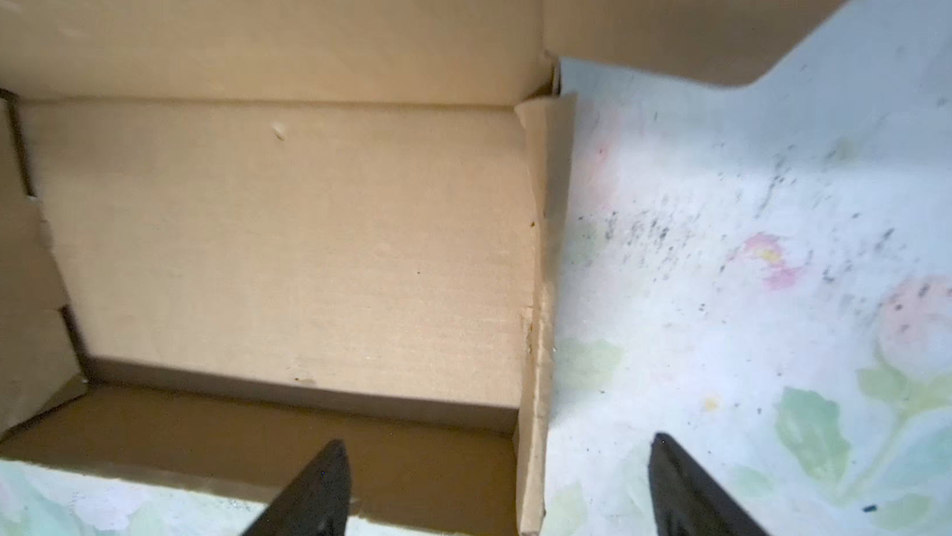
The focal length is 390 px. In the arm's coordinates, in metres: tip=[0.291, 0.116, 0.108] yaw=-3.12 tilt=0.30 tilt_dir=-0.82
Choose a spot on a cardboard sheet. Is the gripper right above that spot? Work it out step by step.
Cardboard sheet: at (293, 245)
Going straight down, the gripper lands at: (530, 294)
Offset right in the image ≈ -0.122 m
Offset up in the image ≈ 0.018 m
Image right, in the arm's axes = (cos(yaw), sin(yaw)) = (cos(-3.12), sin(-3.12)) = (-1.000, -0.022)
Image up, in the arm's axes = (-sin(yaw), cos(yaw)) = (0.022, -1.000)
Move = offset right × image right + offset up × image up = -0.122 × (-1.000, -0.022) + 0.018 × (0.022, -1.000) = (0.122, -0.015) m
New position = tip + move = (0.291, 0.116) + (0.122, -0.015) = (0.413, 0.101) m
Distance to move = √(0.122² + (-0.015)²) = 0.123 m
Lined up (within 0.02 m)? 0.123 ≥ 0.02, so no
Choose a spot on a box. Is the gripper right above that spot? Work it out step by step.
Box: at (262, 146)
Going straight down, the gripper lands at: (530, 294)
Offset right in the image ≈ -0.130 m
Offset up in the image ≈ 0.064 m
Image right, in the arm's axes = (cos(yaw), sin(yaw)) = (cos(-3.12), sin(-3.12)) = (-1.000, -0.022)
Image up, in the arm's axes = (-sin(yaw), cos(yaw)) = (0.022, -1.000)
Move = offset right × image right + offset up × image up = -0.130 × (-1.000, -0.022) + 0.064 × (0.022, -1.000) = (0.131, -0.061) m
New position = tip + move = (0.291, 0.116) + (0.131, -0.061) = (0.422, 0.055) m
Distance to move = √(0.131² + (-0.061)²) = 0.145 m
Lined up (within 0.02 m)? 0.145 ≥ 0.02, so no
